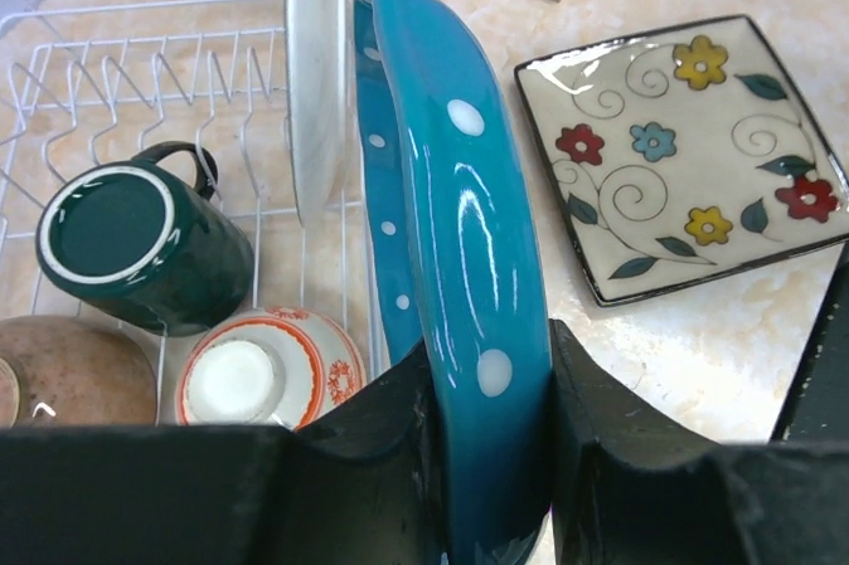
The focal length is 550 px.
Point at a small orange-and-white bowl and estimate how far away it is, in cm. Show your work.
Position in the image: (275, 369)
Opposite edges: (187, 363), (365, 371)
Apparent size = sqrt((365 - 187)**2 + (371 - 363)**2) = 178 px
True size ~ 9.5 cm
Distance from the camera = focal length * true size / apparent size = 550 * 9.5 / 178 = 29.4 cm
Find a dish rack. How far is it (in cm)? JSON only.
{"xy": [112, 73], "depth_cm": 46.1}
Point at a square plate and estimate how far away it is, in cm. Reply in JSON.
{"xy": [694, 169], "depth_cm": 41.7}
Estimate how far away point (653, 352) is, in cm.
37.9
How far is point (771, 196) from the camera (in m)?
0.408
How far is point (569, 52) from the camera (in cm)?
44.0
